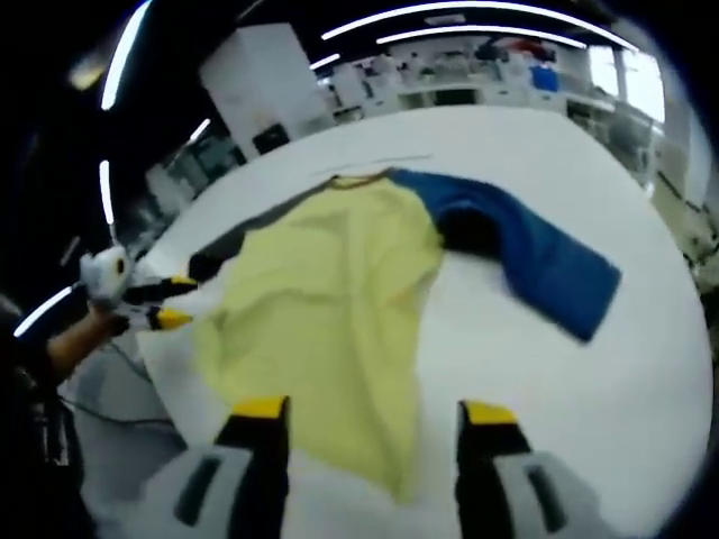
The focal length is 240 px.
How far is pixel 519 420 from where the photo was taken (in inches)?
4.40

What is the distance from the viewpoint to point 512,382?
0.130 meters

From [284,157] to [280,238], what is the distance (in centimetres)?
72.6

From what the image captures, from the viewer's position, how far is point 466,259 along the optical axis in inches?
8.17

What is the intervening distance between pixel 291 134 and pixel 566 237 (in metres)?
2.944

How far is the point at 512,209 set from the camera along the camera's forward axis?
0.220m

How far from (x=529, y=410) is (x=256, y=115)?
10.677ft

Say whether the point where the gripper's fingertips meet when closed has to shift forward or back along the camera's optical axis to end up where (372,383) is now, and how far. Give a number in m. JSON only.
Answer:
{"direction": "forward", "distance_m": 0.035}

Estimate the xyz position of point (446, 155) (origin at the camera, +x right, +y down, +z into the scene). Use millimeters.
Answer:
(145, -255, 370)

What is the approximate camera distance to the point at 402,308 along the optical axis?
19.6cm

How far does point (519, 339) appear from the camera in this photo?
14.6cm

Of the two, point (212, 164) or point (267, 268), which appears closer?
point (267, 268)

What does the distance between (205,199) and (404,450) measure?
1.614m

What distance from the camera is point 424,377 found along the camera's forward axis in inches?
6.09

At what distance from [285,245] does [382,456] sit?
0.297 m

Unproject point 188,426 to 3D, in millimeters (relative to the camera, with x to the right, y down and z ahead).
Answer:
(-214, 159, 183)

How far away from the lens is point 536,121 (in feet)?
1.385

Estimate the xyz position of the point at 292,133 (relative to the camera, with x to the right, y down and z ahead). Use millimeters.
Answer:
(-899, -1876, 2214)

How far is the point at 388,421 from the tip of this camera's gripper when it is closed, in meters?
0.035

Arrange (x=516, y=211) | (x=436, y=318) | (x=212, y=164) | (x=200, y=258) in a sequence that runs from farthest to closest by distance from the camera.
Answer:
(x=212, y=164) → (x=200, y=258) → (x=516, y=211) → (x=436, y=318)

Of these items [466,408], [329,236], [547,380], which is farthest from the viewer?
[329,236]

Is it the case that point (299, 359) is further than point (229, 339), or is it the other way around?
point (229, 339)

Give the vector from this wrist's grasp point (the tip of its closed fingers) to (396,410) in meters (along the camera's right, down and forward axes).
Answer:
(0.007, 0.025, 0.017)

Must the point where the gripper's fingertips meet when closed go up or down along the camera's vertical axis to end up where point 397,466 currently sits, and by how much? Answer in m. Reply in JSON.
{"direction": "down", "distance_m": 0.056}

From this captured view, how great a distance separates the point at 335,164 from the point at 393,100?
1.931 metres

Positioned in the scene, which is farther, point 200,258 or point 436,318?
point 200,258

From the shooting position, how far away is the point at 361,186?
36.2 centimetres
